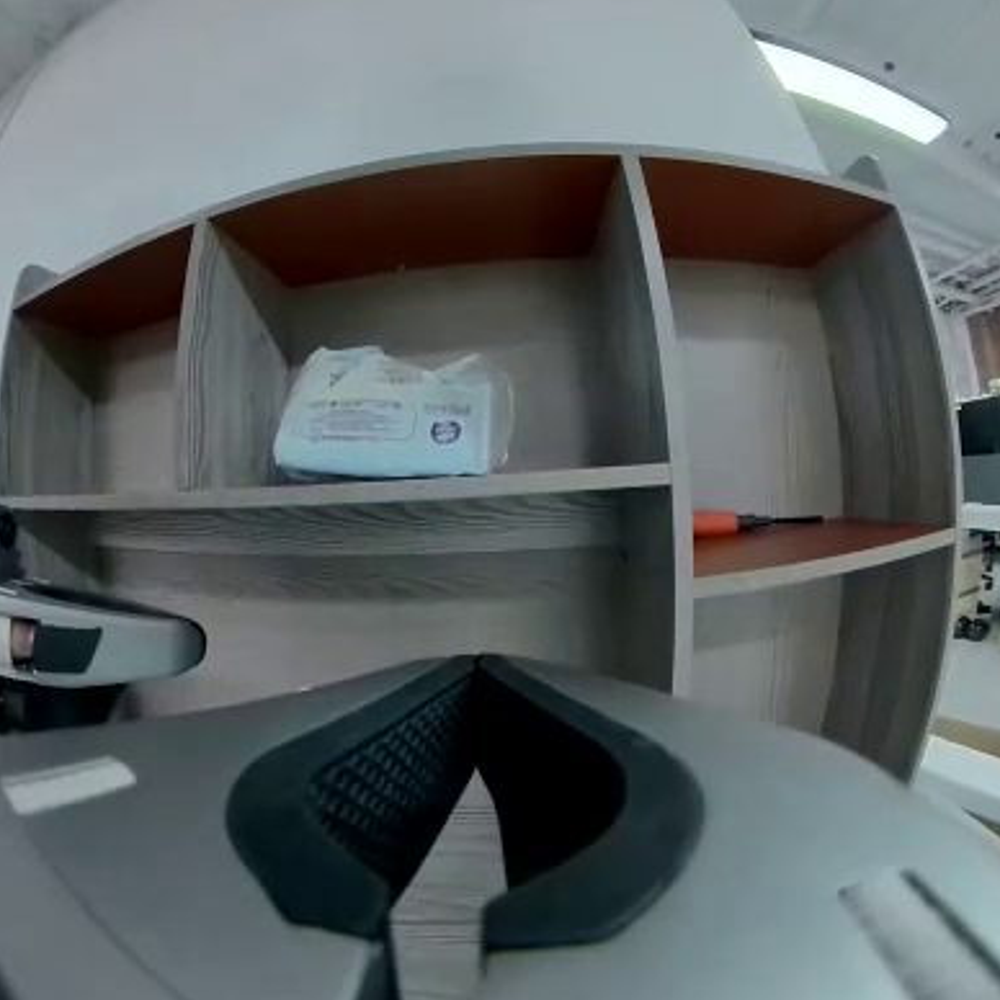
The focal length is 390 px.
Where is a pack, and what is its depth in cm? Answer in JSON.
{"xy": [393, 413], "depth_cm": 21.5}
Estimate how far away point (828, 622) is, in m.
0.314
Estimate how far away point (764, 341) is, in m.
0.323
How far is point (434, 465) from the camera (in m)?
0.211
